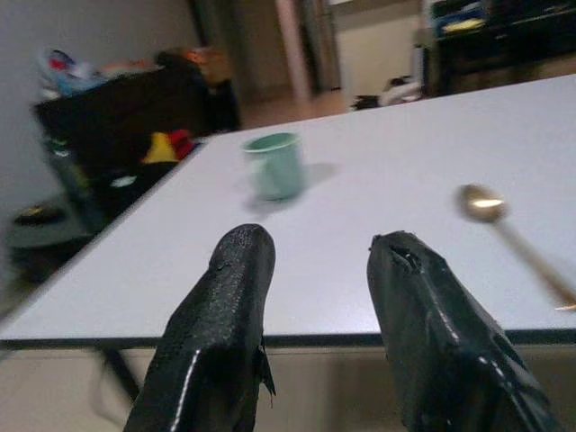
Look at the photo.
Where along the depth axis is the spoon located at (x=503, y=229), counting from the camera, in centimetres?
About 35.8 cm from the camera.
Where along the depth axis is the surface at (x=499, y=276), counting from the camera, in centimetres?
About 30.7 cm from the camera.
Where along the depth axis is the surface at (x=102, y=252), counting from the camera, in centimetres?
About 50.8 cm from the camera.
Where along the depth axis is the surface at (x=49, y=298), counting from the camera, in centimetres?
About 43.5 cm from the camera.
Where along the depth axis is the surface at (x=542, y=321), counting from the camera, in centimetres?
About 26.2 cm from the camera.
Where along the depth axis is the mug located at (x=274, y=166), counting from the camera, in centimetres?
About 48.6 cm from the camera.
